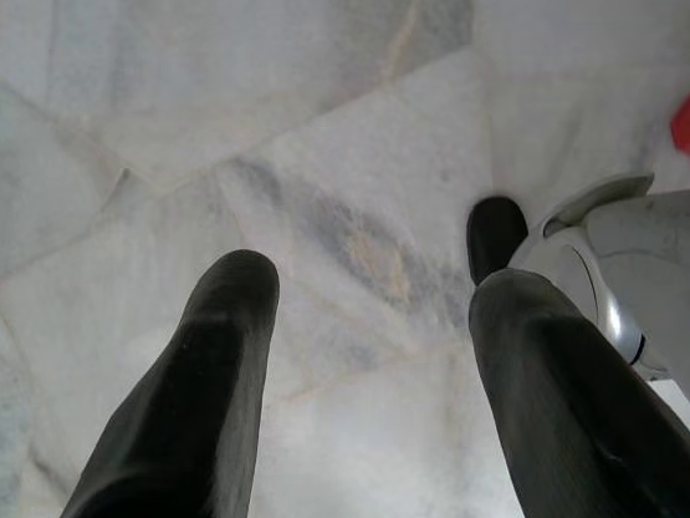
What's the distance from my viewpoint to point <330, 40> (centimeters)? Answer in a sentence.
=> The z-distance from the camera to point <330, 40> is 63.1 centimeters.
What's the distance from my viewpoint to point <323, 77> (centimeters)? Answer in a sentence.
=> The z-distance from the camera to point <323, 77> is 63.7 centimeters.
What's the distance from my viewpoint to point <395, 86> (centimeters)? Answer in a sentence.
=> The z-distance from the camera to point <395, 86> is 62.4 centimeters.
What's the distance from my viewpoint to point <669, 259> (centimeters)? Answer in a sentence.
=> The z-distance from the camera to point <669, 259> is 19.4 centimeters.
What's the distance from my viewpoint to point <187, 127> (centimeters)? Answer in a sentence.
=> The z-distance from the camera to point <187, 127> is 67.1 centimeters.
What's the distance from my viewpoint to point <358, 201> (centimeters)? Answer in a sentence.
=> The z-distance from the camera to point <358, 201> is 64.6 centimeters.
